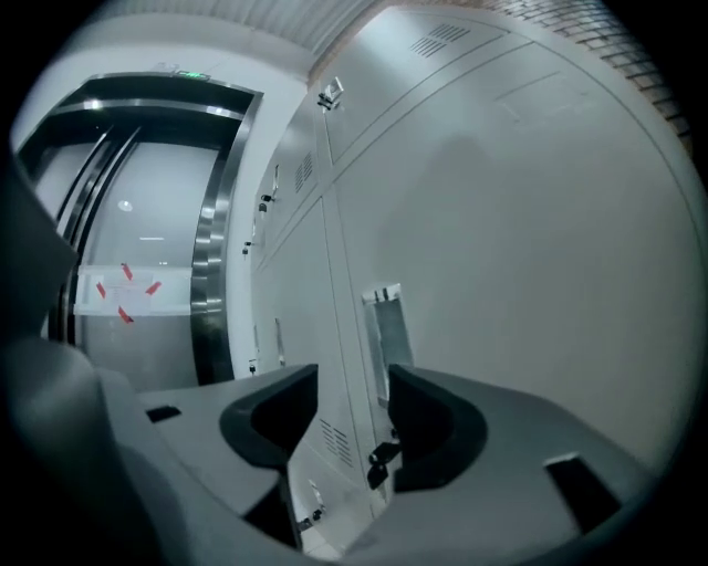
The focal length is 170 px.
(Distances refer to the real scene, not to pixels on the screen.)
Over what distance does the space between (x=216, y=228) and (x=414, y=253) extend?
0.837m

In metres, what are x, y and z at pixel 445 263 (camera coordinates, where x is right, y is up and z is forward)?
(0.058, 0.011, 0.098)

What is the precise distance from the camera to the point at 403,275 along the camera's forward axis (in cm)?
12.1

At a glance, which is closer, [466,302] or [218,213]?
[466,302]

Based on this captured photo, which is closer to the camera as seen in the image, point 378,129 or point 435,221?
point 435,221

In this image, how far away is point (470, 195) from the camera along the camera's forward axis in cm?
8.4

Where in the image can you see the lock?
(378, 459)

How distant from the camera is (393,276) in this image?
12.7 centimetres

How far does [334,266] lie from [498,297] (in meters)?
0.152

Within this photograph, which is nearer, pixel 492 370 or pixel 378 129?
pixel 492 370

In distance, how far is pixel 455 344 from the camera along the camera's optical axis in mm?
90

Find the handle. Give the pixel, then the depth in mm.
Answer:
[387,333], 129 mm

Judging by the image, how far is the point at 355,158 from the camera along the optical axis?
6.46 inches

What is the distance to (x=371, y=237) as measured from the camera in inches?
5.73

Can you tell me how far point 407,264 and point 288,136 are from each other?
559 mm

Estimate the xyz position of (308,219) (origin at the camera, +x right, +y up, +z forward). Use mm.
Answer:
(-70, 94, 242)

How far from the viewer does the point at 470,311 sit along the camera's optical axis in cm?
8.5

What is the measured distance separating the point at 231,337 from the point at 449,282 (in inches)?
28.57

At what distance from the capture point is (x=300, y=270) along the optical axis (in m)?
0.253
